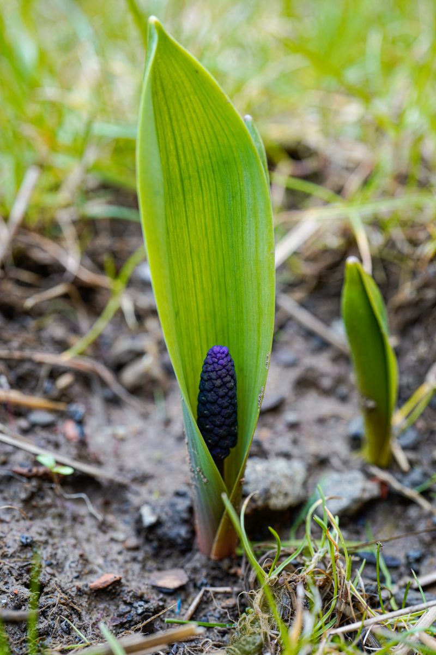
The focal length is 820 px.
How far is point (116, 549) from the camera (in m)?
0.211
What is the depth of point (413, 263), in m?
0.284
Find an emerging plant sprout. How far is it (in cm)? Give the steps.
Position in the image: (207, 265)
Opposite edges: (152, 17), (230, 552)
Size in pixels = √((230 - 152)² + (552 - 17)²) = 541 px
True size ≈ 11.8 cm
Distance from the camera = focal length × true size / size in pixels = 820 × 11.8 / 541 = 17.9 cm
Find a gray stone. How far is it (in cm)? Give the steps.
Position in the image: (275, 482)
Opposite edges: (243, 482), (304, 482)
Size in pixels = 304 - 243 = 61 px
True size ≈ 1.6 cm
Distance from the camera = focal length × true size / size in pixels = 820 × 1.6 / 61 = 21.5 cm
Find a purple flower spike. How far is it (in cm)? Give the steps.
Position in the image: (218, 402)
Opposite edges: (216, 346), (219, 459)
Size in pixels = √((219 - 216)² + (459 - 346)²) = 113 px
True size ≈ 2.5 cm
Distance from the camera = focal length × true size / size in pixels = 820 × 2.5 / 113 = 18.1 cm
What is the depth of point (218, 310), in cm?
18.9
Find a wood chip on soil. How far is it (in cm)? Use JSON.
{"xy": [169, 579], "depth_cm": 20.2}
